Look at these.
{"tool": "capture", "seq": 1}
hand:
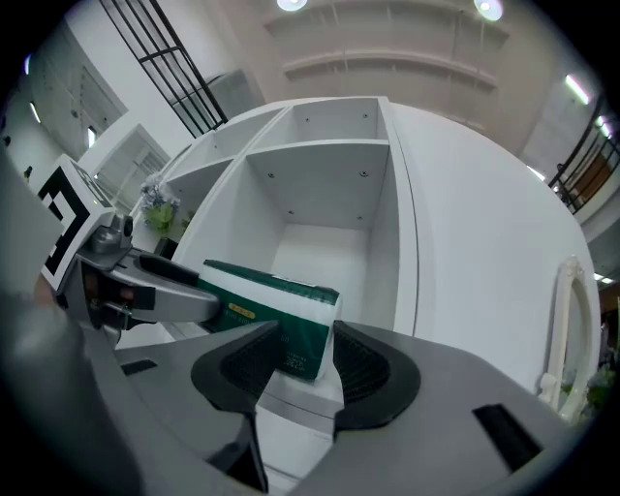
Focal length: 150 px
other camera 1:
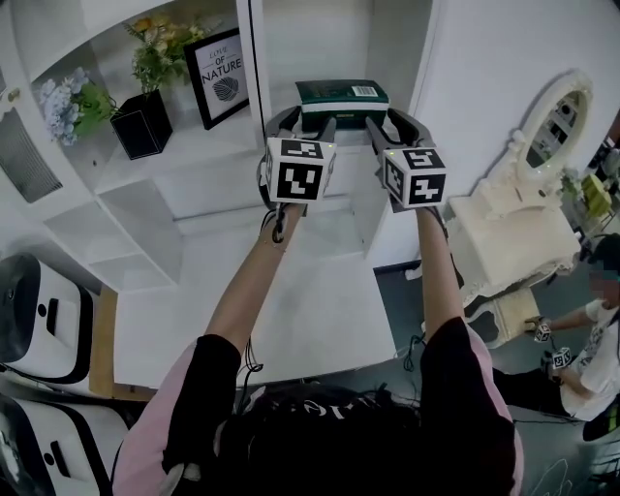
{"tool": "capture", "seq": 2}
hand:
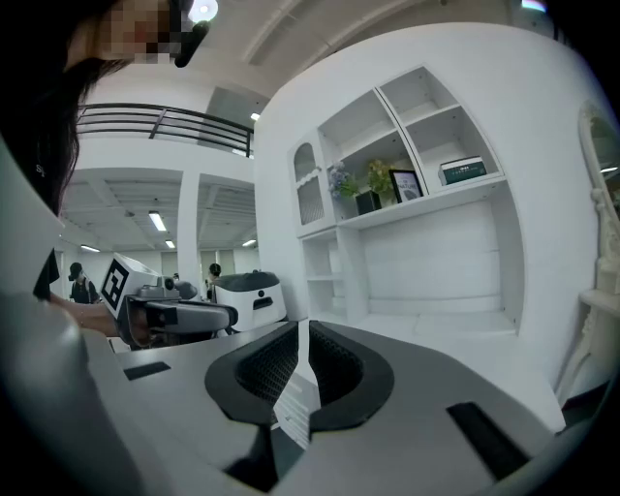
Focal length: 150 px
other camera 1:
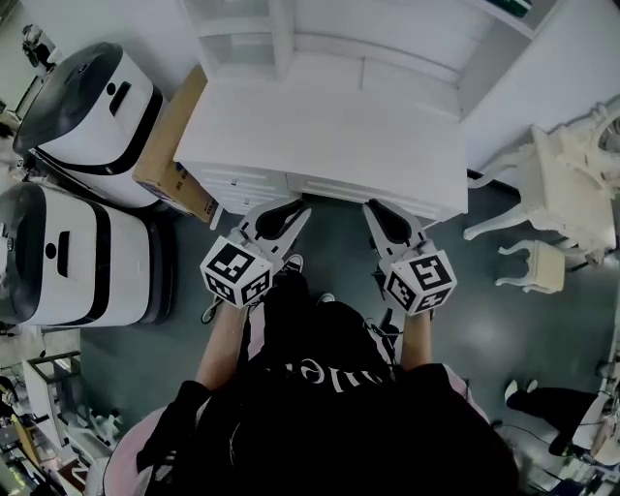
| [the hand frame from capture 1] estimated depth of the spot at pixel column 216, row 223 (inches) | 8.7 |
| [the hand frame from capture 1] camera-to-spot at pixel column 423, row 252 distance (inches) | 4.1 |
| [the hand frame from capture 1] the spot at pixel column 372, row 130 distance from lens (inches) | 14.7 |
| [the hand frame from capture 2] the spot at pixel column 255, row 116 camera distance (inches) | 87.1 |
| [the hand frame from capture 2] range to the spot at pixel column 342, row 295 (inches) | 37.8 |
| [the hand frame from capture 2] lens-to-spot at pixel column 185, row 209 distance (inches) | 53.9 |
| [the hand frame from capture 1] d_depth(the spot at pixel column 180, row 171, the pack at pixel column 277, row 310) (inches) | 12.5 |
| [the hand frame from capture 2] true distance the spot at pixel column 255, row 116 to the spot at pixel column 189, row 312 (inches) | 138.0 |
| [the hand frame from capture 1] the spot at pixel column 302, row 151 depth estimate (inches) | 8.8 |
